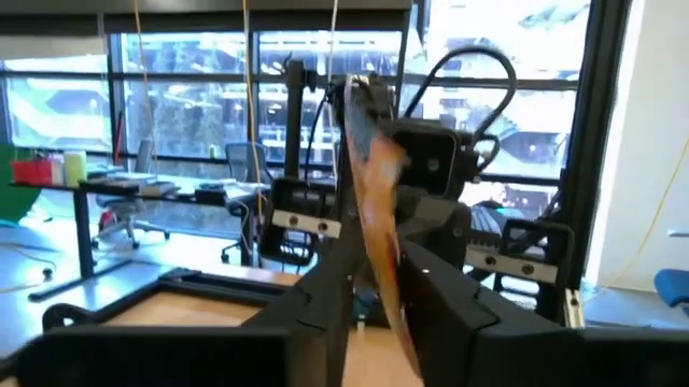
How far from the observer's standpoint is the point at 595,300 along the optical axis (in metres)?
2.377

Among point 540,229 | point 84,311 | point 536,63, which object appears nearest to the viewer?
point 540,229

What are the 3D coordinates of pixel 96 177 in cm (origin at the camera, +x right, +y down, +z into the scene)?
(-170.6, -13.7, 234.5)

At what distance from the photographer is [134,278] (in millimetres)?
2890

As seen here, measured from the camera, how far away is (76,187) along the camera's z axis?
221.7cm

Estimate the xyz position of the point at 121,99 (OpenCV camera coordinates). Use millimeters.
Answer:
(-2510, -1095, 3828)

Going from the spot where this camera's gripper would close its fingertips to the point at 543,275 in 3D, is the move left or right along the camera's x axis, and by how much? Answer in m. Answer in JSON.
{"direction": "right", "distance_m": 0.111}

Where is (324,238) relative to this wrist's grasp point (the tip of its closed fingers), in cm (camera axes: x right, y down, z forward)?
(-2.6, 0.8, 12.6)

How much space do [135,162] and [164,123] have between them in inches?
24.66

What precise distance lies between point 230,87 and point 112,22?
113.4 centimetres

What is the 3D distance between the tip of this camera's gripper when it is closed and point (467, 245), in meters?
0.127

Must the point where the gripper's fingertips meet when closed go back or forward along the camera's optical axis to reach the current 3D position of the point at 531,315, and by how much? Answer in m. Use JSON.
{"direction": "back", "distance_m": 0.047}

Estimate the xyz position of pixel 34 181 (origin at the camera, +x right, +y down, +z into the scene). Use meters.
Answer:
(-2.019, -0.109, 2.228)

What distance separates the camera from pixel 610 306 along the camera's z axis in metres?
2.273

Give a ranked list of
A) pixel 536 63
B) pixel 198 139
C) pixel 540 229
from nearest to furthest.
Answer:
pixel 540 229 → pixel 536 63 → pixel 198 139

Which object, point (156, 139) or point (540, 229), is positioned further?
point (156, 139)

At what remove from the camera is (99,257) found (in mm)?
3268

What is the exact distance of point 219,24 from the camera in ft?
9.717

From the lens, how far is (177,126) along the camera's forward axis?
3.692 meters

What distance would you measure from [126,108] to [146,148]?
1.776ft

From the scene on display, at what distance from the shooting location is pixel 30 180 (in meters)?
2.227

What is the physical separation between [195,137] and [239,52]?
996mm

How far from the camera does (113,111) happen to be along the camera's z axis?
3869 mm

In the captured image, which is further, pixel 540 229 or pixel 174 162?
pixel 174 162

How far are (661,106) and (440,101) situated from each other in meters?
1.559

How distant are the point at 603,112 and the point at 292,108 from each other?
2.627ft

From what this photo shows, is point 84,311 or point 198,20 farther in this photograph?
point 198,20
